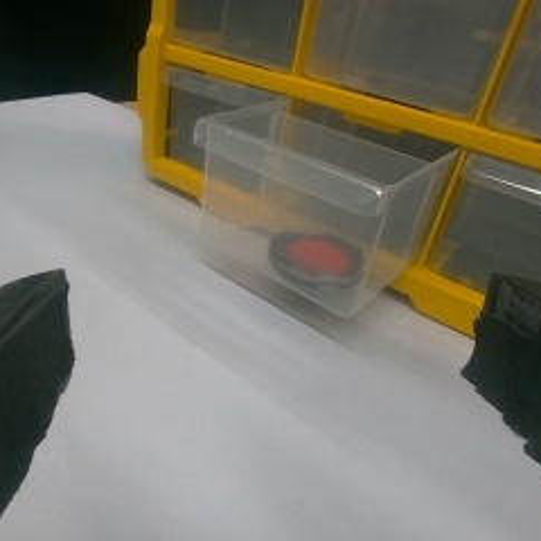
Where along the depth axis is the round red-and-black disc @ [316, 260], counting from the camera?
0.267 meters.
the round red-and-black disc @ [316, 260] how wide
0.029 meters.
